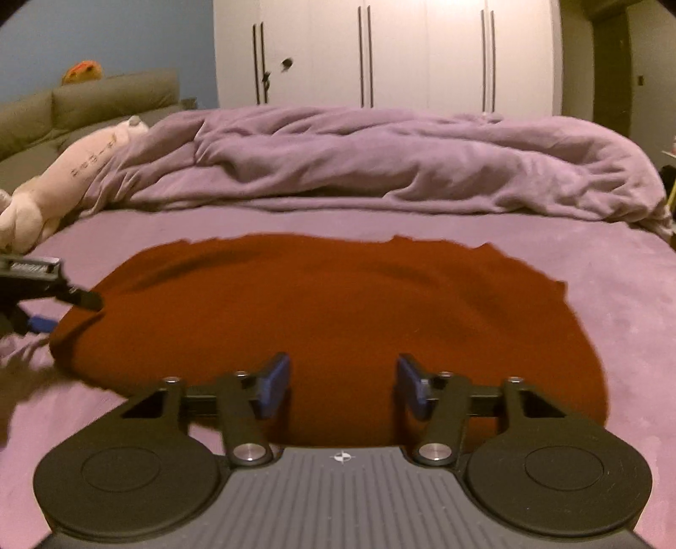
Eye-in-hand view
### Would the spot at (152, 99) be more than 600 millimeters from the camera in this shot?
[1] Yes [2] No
[1]

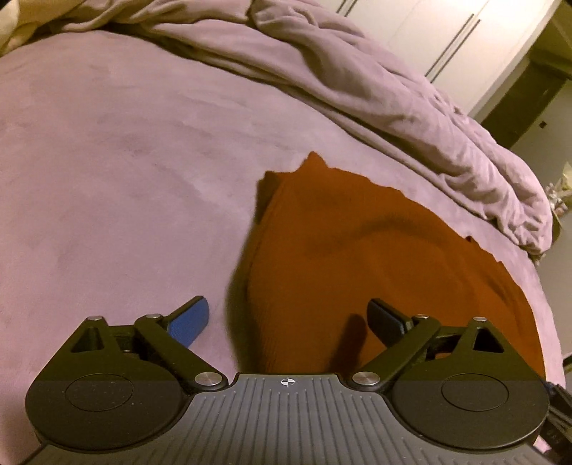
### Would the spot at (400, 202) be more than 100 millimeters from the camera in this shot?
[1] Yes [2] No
[1]

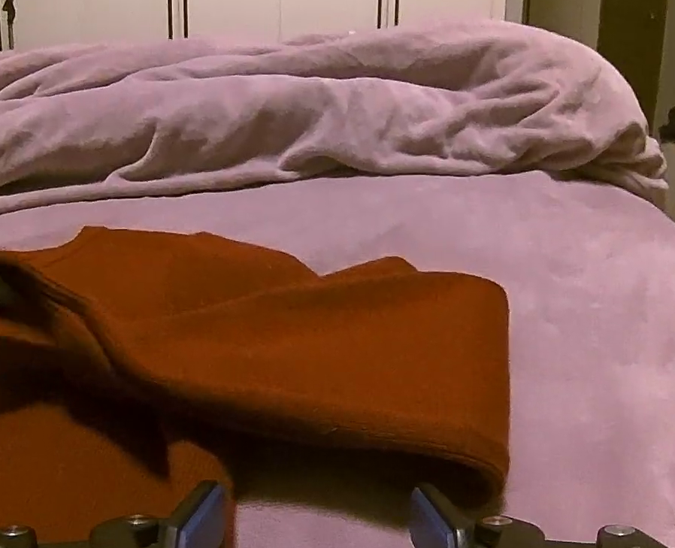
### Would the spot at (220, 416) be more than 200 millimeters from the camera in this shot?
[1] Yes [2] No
[2]

